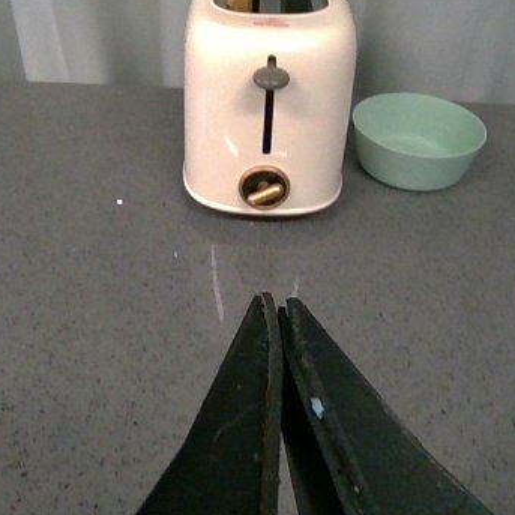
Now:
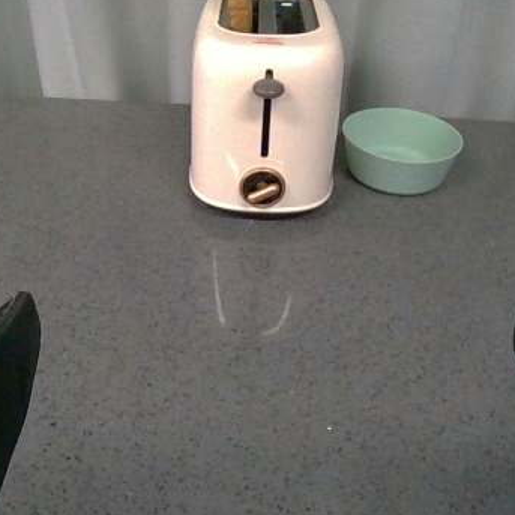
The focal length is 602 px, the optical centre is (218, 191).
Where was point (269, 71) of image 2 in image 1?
[272, 58]
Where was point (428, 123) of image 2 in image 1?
[448, 112]
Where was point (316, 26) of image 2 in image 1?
[324, 4]
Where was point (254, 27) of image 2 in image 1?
[254, 5]
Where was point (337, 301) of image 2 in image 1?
[348, 318]
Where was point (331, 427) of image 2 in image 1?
hidden
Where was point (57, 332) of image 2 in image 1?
[32, 359]
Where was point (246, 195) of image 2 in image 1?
[246, 196]
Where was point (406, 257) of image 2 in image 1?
[424, 265]
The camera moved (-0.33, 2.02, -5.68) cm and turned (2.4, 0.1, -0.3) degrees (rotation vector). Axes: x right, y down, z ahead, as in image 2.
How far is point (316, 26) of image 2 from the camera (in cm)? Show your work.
Same point in image 1: (324, 4)
Lens distortion: small
Corrected for the turn = (324, 4) rotated by (-2.4, -0.1, 0.3) degrees = (323, 32)
Parallax in x = 323 - 316 = 7 px, too small to triangulate
Depth by eye ≈ 52.9 cm
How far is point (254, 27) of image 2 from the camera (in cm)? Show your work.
Same point in image 1: (254, 5)
Lens distortion: small
Corrected for the turn = (254, 5) rotated by (-2.4, -0.1, 0.3) degrees = (253, 32)
Parallax in y = 32 - 27 = 5 px, too small to triangulate
Depth by eye ≈ 55.2 cm
